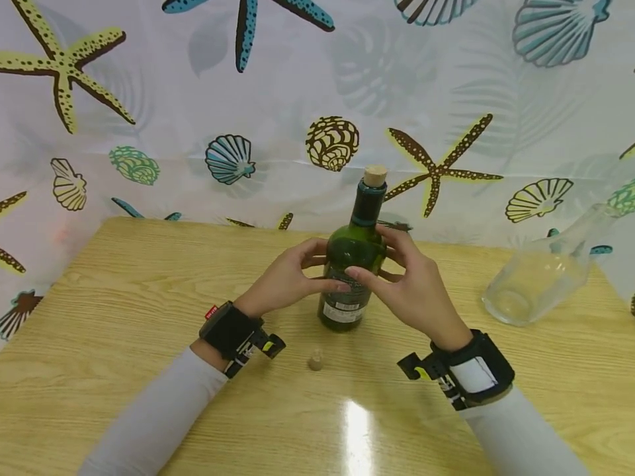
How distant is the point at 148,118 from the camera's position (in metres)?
0.504

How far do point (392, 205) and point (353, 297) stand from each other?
0.792ft

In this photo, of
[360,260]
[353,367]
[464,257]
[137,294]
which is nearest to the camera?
[360,260]

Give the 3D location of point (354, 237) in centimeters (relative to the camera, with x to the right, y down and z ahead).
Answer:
(4.3, -0.1, 39.2)

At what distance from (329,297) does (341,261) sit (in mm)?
83

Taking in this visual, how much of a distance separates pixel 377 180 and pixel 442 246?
0.428 meters

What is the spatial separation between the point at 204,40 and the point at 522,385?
0.678m

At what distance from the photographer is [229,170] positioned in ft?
1.857

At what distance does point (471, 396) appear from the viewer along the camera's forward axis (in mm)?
329

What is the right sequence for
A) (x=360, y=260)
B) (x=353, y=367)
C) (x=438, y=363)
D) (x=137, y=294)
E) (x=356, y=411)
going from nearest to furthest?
(x=438, y=363) < (x=360, y=260) < (x=356, y=411) < (x=353, y=367) < (x=137, y=294)

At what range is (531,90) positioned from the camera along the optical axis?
44.9cm

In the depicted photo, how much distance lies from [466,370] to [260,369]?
28.9 cm

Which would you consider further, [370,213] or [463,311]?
[463,311]

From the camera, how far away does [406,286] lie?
0.358 metres

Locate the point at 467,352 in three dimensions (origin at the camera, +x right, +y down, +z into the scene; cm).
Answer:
(14.1, 12.0, 32.3)

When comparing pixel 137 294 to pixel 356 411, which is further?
pixel 137 294

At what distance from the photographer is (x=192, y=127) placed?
0.512 m

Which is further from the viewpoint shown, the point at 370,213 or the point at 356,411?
the point at 356,411

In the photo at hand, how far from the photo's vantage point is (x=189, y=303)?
0.548m

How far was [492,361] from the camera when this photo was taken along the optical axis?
32.4 cm

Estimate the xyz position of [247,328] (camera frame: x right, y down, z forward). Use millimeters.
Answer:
(-81, 115, 375)

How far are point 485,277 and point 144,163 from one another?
657 millimetres

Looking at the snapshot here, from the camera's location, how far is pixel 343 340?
0.528 meters
